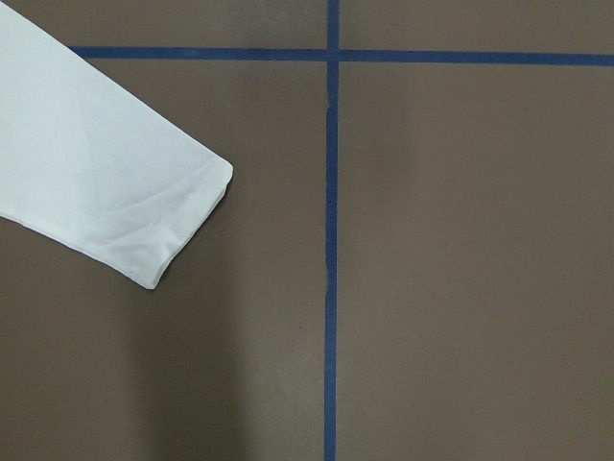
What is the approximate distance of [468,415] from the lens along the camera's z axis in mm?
386

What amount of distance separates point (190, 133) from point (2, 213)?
170 mm

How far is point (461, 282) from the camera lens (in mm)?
385

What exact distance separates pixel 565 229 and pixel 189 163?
0.33m

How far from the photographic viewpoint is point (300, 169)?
0.38 metres

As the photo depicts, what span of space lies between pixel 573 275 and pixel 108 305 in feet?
1.32

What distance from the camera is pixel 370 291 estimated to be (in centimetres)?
38.2

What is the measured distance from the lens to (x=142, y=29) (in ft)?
1.23

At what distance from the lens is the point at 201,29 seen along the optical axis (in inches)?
14.75

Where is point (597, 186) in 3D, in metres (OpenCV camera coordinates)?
(0.253, -0.037, 0.388)

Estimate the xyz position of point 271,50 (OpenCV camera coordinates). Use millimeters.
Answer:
(-31, -152, 377)

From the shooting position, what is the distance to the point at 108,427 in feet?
1.23

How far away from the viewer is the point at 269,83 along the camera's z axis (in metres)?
0.38

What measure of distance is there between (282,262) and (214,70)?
0.17 m

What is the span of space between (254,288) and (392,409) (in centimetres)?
15.9

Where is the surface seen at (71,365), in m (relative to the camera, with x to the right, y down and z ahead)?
(-0.200, 0.115, 0.374)

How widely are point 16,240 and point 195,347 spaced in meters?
0.17

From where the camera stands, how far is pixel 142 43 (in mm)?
373
